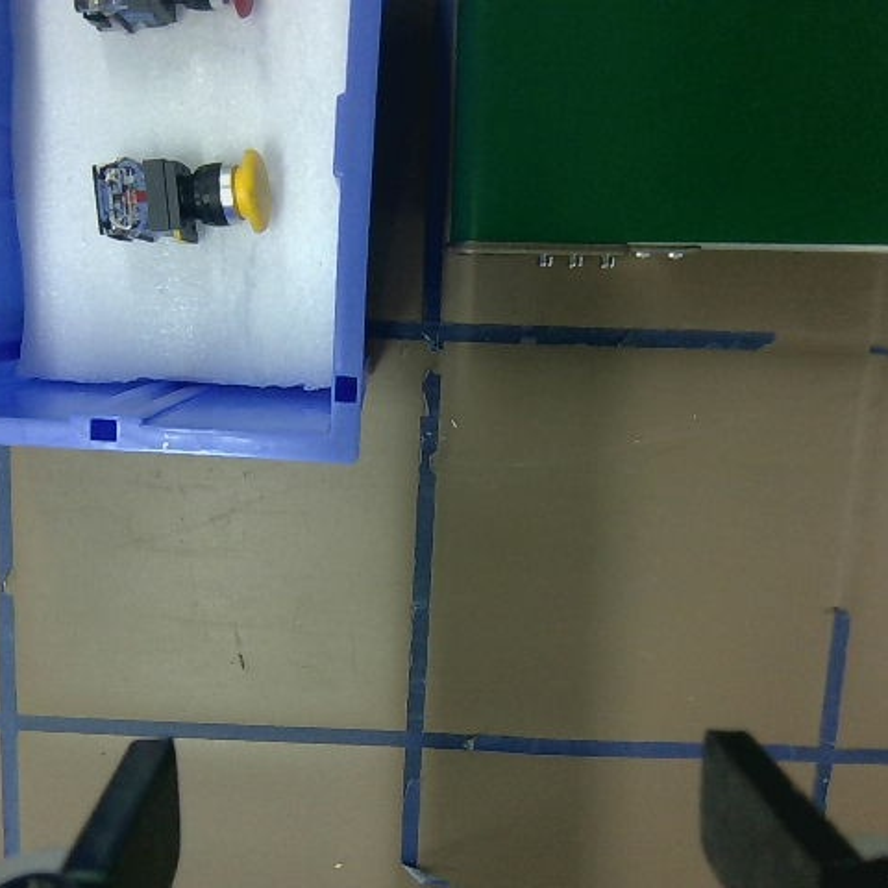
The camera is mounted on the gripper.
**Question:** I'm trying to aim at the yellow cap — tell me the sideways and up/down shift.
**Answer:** Left 6.8 centimeters / up 15.3 centimeters.

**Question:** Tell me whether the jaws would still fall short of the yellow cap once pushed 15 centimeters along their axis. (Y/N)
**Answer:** Y.

